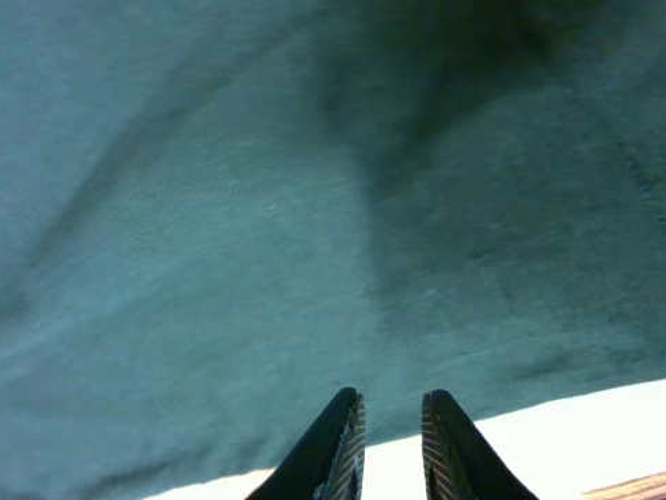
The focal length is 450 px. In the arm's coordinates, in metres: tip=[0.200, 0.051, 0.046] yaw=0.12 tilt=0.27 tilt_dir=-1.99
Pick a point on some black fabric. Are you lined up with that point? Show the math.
Black fabric: pixel (304, 196)
Going straight down, the gripper lands at: (418, 251)
Error right in the picture ≈ -0.034 m
Error up in the picture ≈ 0.016 m
Picture right, in the arm's axes = (cos(yaw), sin(yaw)) = (cos(0.12), sin(0.12)) = (0.993, 0.120)
Picture up, in the arm's axes = (-sin(yaw), cos(yaw)) = (-0.120, 0.993)
Move = error right × picture right + error up × picture up = -0.034 × (0.993, 0.120) + 0.016 × (-0.120, 0.993) = (-0.036, 0.012) m
New position = tip + move = (0.200, 0.051) + (-0.036, 0.012) = (0.164, 0.063) m
Distance to move = √((-0.036)² + 0.012²) = 0.038 m
Lined up (within 0.02 m)? 0.038 ≥ 0.02, so no
